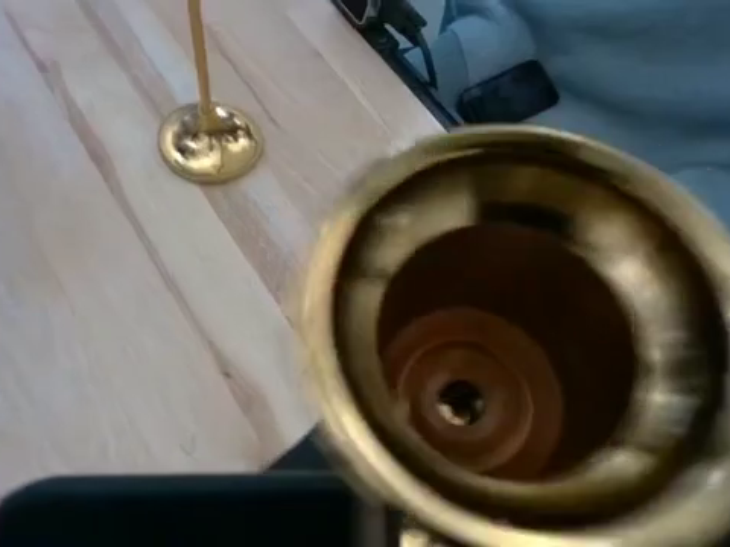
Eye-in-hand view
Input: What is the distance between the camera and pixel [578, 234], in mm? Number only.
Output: 79
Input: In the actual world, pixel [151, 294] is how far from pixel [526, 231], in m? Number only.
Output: 0.248
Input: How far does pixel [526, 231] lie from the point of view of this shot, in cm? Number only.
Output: 8.2
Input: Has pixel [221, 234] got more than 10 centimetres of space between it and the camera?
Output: Yes
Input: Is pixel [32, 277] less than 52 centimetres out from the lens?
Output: Yes
